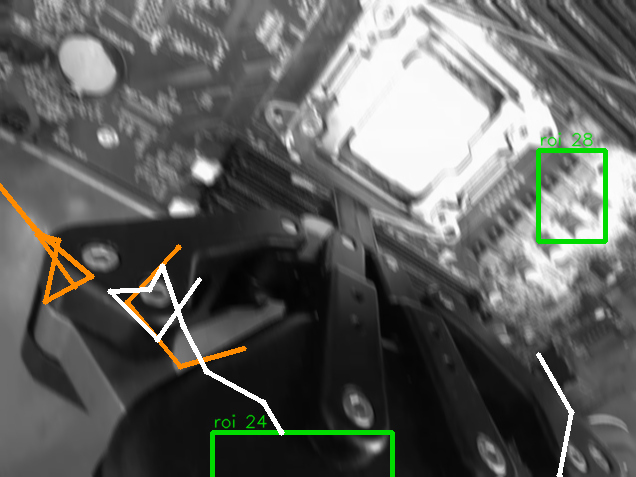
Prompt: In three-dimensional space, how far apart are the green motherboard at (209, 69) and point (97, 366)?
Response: 120 millimeters

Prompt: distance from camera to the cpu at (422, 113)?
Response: 150 millimeters

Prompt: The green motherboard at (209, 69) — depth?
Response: 150 millimeters

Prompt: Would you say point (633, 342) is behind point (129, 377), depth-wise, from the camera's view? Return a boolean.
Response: True

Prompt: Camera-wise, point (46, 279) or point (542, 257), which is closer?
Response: Point (46, 279)

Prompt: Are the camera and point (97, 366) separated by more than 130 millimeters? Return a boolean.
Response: False

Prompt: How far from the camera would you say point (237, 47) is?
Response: 146 millimeters

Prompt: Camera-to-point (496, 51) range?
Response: 145 millimeters

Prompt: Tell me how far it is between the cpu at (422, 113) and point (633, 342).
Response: 170 millimeters

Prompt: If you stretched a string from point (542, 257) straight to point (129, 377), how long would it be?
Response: 192 millimeters

